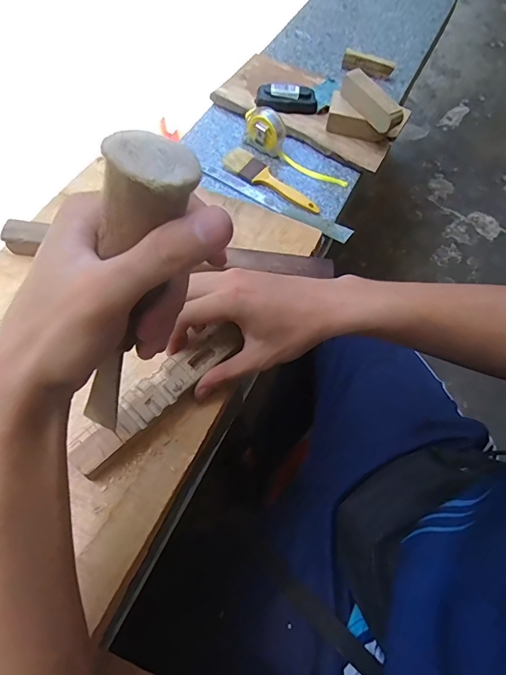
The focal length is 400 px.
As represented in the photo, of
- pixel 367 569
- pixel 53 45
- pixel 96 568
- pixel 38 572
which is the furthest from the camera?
pixel 53 45

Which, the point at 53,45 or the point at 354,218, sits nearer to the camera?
the point at 354,218

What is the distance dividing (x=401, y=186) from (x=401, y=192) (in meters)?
0.025

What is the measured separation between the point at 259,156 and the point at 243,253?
35.3 cm

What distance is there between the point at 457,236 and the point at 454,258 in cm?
11.0

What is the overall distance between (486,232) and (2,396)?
1.644 metres

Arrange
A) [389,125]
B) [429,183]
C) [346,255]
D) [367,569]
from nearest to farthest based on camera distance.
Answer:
[367,569] → [389,125] → [346,255] → [429,183]

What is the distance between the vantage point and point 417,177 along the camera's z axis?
5.008 ft

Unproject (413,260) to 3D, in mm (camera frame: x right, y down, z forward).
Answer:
(551, -263, 1383)

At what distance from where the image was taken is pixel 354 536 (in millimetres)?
446

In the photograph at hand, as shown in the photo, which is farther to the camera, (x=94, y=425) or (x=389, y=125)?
(x=389, y=125)

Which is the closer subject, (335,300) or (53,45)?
(335,300)

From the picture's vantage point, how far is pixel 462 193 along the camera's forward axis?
1541mm

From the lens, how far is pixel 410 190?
148.9 cm

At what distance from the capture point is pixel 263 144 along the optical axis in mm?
659

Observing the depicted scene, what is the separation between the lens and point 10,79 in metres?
1.965

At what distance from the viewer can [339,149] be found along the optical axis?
0.681m

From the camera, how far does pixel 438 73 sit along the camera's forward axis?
186.9cm

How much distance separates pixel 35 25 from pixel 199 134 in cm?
210.0

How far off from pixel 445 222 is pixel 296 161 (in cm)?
101.6

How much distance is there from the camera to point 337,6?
90.0 cm

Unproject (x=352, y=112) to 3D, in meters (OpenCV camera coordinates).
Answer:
(0.166, -0.373, 0.671)

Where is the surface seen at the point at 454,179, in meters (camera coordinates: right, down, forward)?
(0.779, -0.610, 1.561)
